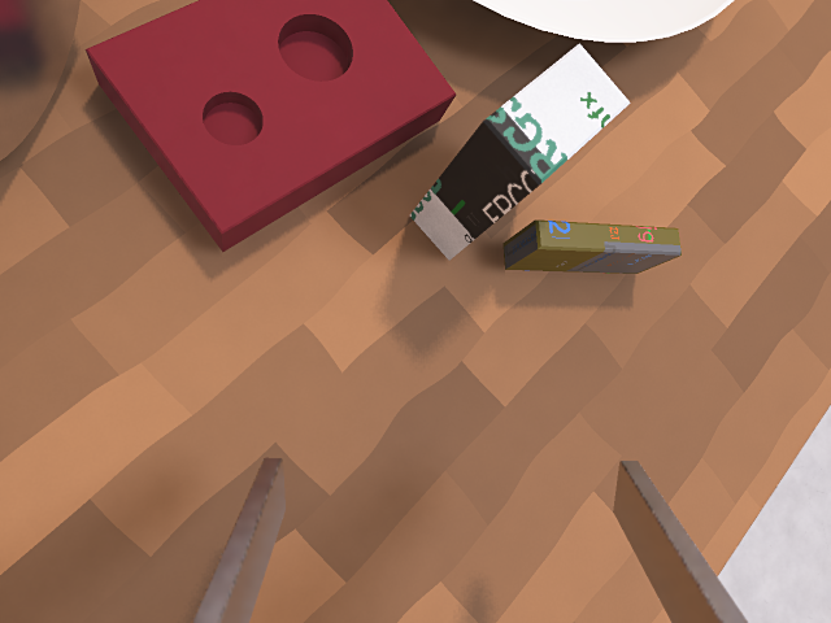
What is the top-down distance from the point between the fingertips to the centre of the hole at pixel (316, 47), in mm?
129
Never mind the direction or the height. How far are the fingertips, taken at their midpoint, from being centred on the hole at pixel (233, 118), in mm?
111
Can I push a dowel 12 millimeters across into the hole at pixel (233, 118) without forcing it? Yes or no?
yes
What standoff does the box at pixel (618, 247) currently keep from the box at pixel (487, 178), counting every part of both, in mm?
8
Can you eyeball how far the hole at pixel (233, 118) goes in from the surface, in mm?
6
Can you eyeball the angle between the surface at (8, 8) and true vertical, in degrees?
0
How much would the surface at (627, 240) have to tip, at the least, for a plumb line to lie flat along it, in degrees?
90
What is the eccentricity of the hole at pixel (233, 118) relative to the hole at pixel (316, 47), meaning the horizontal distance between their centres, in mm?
35
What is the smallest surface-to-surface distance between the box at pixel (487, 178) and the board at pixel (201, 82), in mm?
19
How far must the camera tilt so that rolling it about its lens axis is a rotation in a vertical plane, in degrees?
70
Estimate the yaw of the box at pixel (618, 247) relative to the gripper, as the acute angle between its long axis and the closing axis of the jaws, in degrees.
3
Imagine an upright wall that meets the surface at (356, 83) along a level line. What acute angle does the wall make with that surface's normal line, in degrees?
0
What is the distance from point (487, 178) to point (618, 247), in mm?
60
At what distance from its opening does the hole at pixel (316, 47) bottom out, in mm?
8
